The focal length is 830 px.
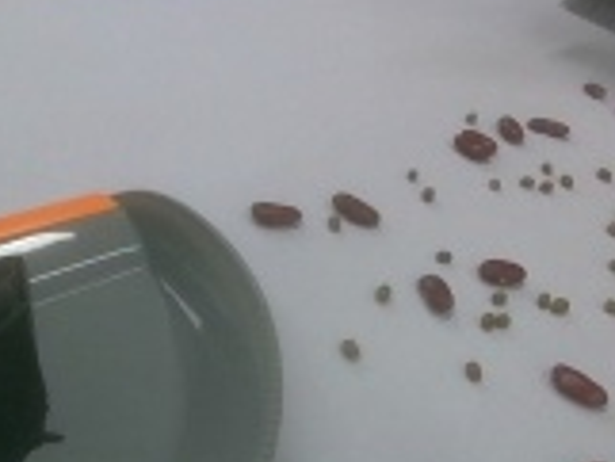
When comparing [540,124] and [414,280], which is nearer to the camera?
[414,280]

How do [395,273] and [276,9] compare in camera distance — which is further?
[276,9]

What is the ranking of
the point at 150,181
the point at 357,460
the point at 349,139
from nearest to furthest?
the point at 357,460, the point at 150,181, the point at 349,139

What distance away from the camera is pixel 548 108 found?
1.213 ft

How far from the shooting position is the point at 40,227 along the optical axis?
24.7cm

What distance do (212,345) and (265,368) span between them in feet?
0.125

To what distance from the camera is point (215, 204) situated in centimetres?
27.9

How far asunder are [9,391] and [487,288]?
0.652ft

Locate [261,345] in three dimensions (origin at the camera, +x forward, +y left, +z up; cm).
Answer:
(19.1, 1.0, -2.6)

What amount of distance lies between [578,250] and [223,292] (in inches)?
5.34

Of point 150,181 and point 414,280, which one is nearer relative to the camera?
point 414,280

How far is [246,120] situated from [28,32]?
10.9cm

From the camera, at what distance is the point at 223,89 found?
1.118ft

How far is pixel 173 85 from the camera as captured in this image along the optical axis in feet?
1.112

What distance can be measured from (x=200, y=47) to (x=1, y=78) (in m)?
0.087

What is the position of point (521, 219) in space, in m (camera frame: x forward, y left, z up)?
(0.296, -0.077, 0.004)

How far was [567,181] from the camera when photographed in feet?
1.041

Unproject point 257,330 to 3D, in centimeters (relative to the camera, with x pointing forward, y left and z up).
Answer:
(19.5, 1.2, -2.3)

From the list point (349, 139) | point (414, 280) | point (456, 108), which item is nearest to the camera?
point (414, 280)

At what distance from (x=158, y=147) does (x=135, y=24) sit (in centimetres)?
10.2

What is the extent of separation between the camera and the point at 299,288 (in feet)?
0.821

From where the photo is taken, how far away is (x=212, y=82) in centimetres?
34.5

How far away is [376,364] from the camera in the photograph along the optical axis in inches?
9.03
